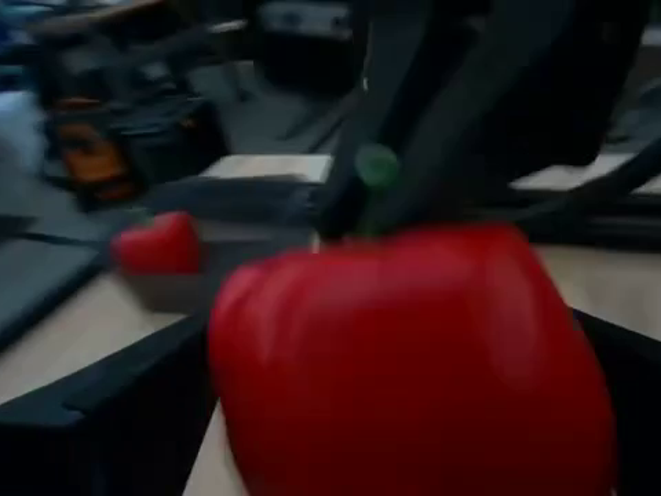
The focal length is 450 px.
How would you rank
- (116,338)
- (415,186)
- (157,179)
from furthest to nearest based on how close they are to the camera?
(157,179), (116,338), (415,186)

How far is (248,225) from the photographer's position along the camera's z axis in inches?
19.82

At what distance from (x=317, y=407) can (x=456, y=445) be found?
0.023m

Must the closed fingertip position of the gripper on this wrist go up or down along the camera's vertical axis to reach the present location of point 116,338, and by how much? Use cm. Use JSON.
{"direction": "down", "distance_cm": 7.0}

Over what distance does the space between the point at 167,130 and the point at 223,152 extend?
38.0 centimetres

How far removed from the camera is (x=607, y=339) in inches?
3.29

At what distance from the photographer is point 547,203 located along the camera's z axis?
0.416 meters

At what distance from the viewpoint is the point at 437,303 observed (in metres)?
0.071

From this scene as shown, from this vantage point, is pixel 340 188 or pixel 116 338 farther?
pixel 116 338

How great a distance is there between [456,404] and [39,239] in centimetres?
313.6

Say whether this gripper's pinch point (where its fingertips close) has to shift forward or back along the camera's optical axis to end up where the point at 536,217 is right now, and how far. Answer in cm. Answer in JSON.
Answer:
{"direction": "forward", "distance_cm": 30.0}

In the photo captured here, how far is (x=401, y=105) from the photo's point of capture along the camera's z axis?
10.8 centimetres

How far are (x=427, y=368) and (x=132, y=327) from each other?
1.487 ft

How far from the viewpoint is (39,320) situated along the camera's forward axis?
0.505 metres

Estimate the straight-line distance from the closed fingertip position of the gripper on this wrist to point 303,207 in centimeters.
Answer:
38.5

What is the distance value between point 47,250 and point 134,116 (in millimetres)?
884

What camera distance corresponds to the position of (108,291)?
0.528m

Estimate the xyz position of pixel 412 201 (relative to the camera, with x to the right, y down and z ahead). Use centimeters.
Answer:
(1.7, -1.0, 9.2)

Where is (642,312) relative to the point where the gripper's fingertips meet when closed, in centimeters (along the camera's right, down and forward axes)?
(22.3, 2.9, 21.8)

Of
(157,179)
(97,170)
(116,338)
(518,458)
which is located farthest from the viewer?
(97,170)

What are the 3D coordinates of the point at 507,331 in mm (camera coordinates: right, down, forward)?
(28, 13, 69)

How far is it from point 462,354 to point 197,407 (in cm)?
5.4

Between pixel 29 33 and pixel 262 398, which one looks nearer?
pixel 262 398

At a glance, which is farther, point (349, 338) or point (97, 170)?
point (97, 170)

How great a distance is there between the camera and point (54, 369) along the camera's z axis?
438 mm

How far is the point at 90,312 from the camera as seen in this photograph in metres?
0.503

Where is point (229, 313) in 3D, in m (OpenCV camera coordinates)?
(-0.018, 0.012, 0.081)
